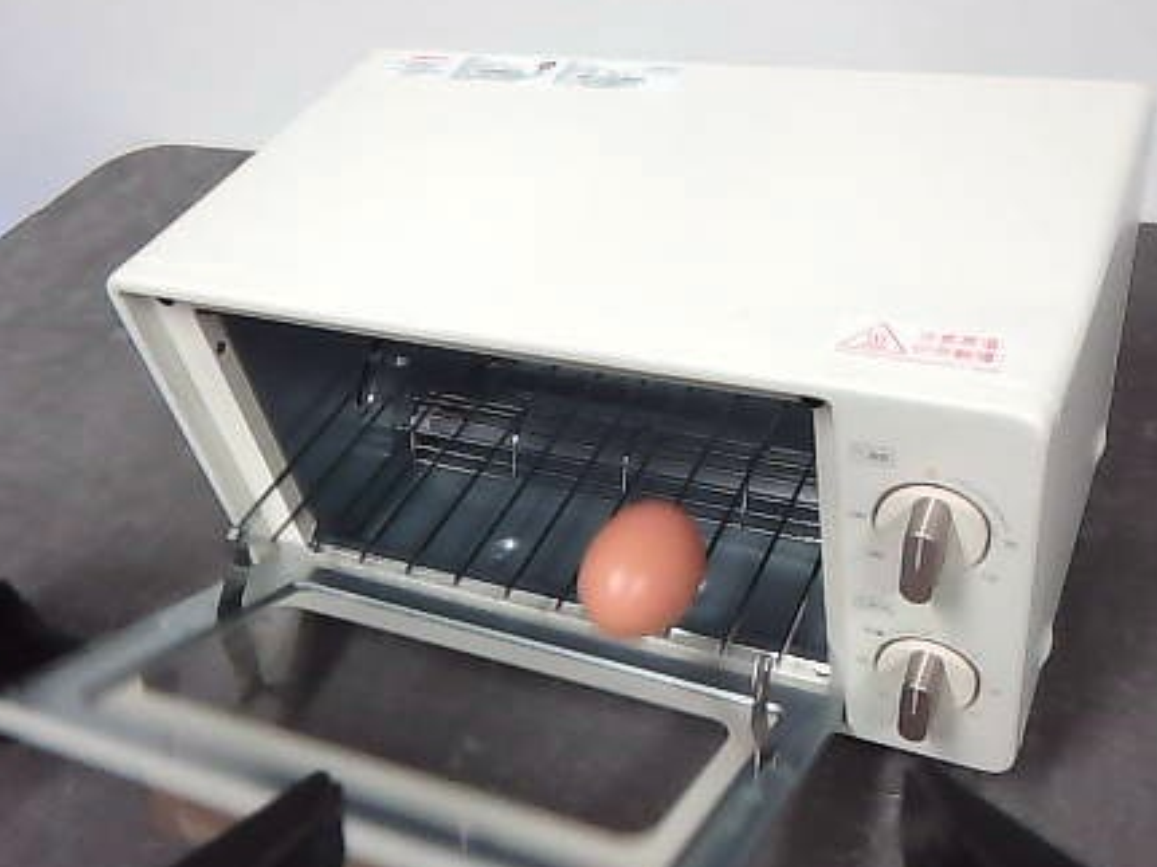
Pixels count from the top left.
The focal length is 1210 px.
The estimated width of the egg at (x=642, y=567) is 5.6 cm.
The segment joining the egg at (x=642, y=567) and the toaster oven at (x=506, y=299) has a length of 11.7 cm.
